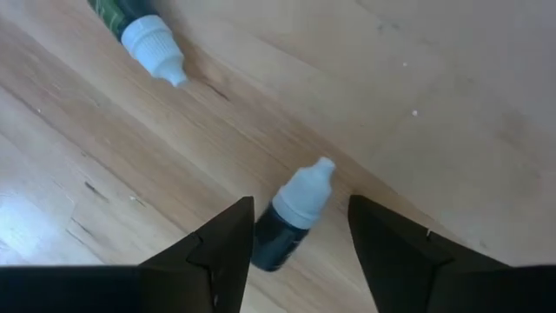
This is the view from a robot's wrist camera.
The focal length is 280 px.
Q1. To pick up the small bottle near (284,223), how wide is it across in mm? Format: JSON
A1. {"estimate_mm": 18}

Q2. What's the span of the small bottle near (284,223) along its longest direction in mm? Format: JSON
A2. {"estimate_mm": 53}

